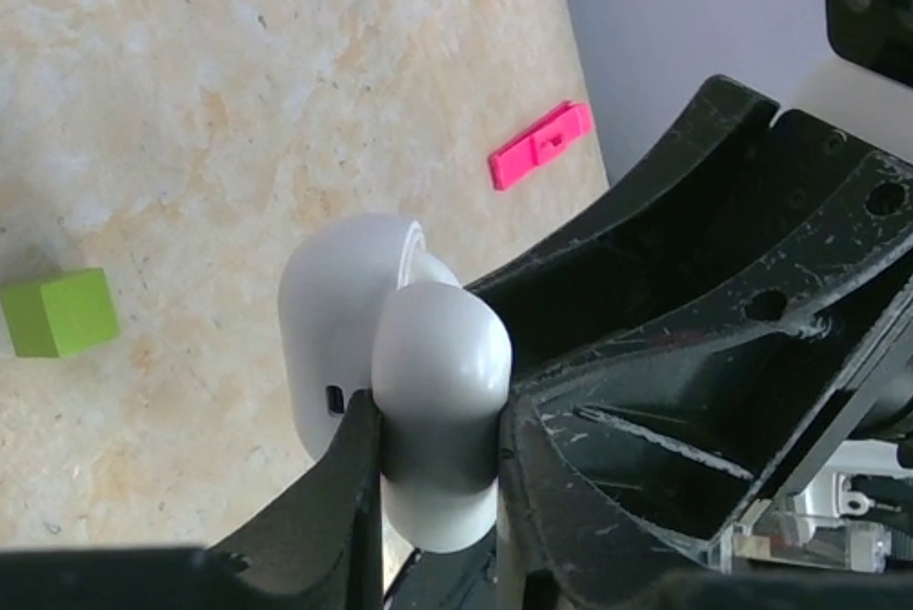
What's the green cube @ [59, 310]'s width? A rough figure will do.
roughly 4 cm
What's the z-distance of the green cube @ [59, 310] from the camera? A rough figure will do.
roughly 26 cm
